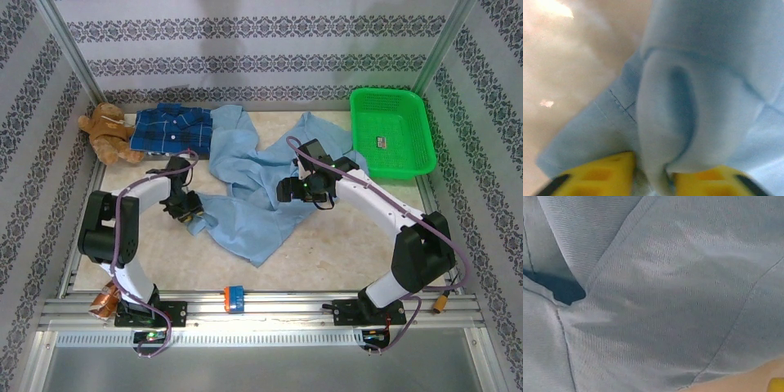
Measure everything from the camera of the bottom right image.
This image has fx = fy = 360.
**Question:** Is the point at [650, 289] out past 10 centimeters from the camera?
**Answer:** yes

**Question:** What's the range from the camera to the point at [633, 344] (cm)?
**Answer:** Maybe 18 centimeters.

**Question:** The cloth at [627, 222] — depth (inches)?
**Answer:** It's 7 inches away.

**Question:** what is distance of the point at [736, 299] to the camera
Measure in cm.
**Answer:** 17 centimeters from the camera.

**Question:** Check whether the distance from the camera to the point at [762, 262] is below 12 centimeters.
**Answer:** no

